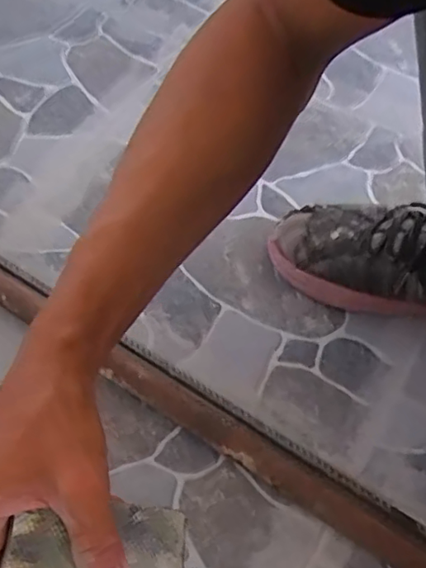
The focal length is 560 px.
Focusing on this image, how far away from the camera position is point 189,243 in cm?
34.7

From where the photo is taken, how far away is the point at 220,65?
33.6cm

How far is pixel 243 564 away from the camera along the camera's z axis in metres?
0.403

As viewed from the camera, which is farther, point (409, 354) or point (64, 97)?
point (64, 97)

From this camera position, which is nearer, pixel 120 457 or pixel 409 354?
pixel 120 457

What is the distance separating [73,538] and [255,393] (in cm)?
27.0

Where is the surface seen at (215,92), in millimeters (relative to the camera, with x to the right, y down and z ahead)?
(0, -98, 328)

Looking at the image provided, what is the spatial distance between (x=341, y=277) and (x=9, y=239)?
1.071 feet

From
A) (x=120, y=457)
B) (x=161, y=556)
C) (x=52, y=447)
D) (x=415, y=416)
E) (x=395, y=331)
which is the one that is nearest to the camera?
(x=52, y=447)

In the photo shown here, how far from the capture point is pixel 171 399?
460 millimetres

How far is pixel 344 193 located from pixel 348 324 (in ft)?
0.557

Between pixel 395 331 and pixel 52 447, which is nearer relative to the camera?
pixel 52 447

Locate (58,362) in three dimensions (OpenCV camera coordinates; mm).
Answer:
(-76, 39, 266)

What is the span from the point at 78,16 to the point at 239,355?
52.4cm

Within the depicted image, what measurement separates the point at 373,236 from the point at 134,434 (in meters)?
0.276

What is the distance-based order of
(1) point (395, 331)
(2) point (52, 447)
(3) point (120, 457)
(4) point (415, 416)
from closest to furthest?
(2) point (52, 447)
(3) point (120, 457)
(4) point (415, 416)
(1) point (395, 331)

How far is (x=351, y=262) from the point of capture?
52.4 cm

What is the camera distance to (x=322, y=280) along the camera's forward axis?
537 mm

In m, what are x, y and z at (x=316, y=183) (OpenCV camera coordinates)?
(0.108, -0.100, 0.650)

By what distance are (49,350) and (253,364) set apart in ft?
0.898

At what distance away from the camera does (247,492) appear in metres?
0.446

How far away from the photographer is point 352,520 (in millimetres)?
417

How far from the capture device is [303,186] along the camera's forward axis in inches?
25.44
